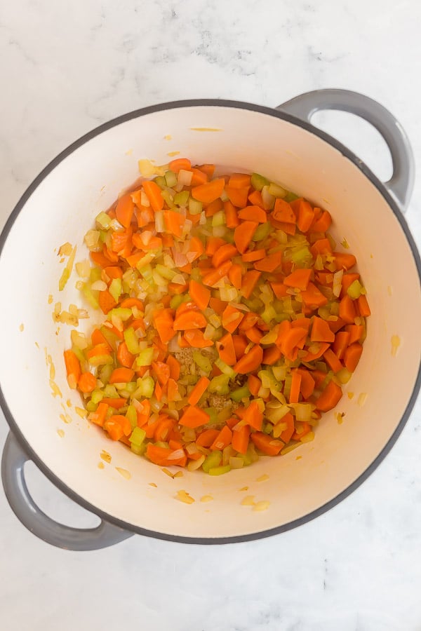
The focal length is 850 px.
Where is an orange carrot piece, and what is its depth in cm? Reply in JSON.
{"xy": [72, 368], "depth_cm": 55.6}
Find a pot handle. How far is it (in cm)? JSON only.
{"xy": [372, 118], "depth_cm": 47.7}
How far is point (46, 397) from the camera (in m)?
0.527
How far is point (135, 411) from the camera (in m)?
0.555
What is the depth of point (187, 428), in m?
0.561
